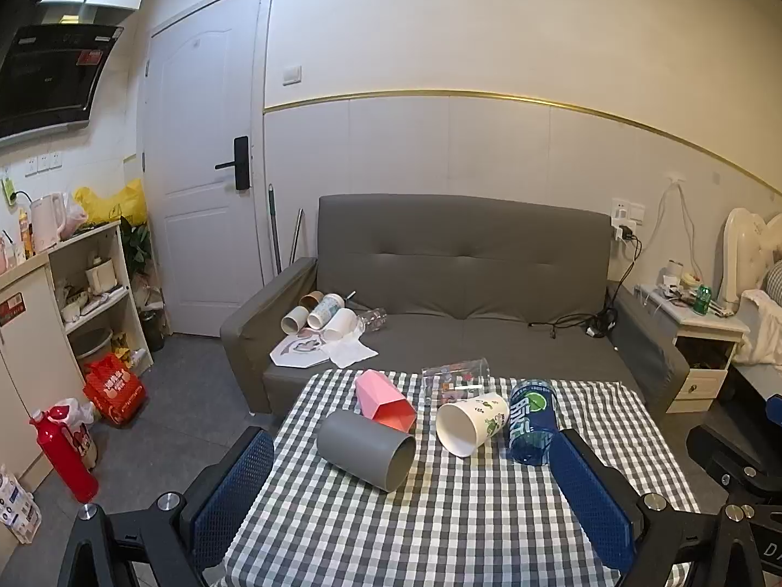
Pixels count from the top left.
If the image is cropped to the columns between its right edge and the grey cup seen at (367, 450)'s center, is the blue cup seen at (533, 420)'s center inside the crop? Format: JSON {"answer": "yes"}
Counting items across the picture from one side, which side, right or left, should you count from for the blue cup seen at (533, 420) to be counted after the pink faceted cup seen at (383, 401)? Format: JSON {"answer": "left"}
